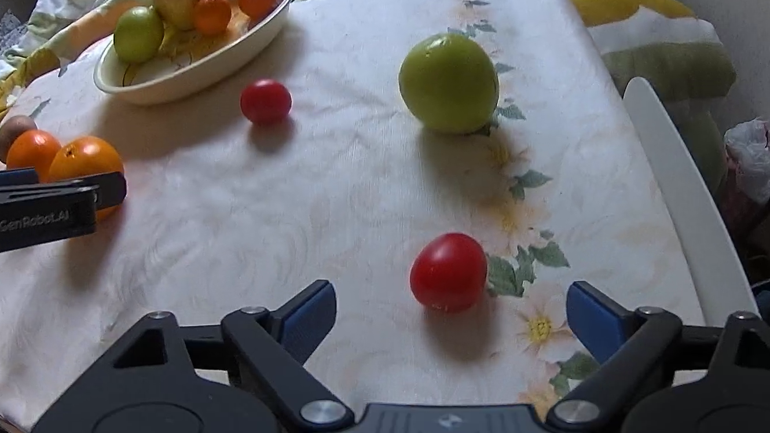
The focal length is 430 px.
1. Ignoring how they appear in the image, which is smaller: the orange fruit near <212, 10> or the green apple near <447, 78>?
[a] the orange fruit
[b] the green apple
[a]
2. From the camera's view, compared with the green apple, is the bowl near <183, 54> right or left?
[a] right
[b] left
[b]
3. Quick one: in the image, is the green apple right of the orange fruit near <212, 10> or left of it?
[a] right
[b] left
[a]
4. Where is the orange fruit near <212, 10> vertically in the frame compared to the green apple, up or down?
[a] up
[b] down
[a]
